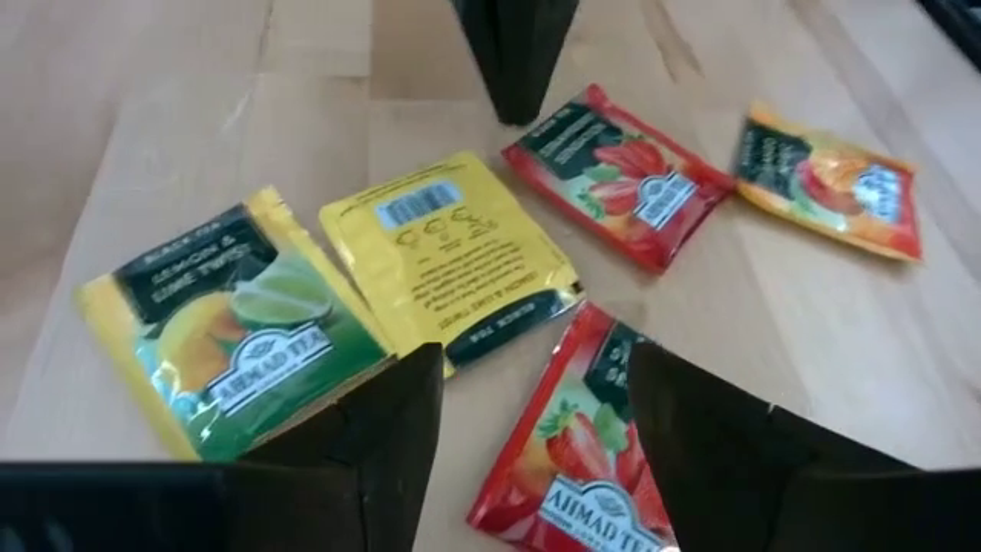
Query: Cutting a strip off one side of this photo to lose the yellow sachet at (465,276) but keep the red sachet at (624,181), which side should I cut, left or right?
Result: left
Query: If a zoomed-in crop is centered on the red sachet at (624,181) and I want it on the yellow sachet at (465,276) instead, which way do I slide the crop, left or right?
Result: left
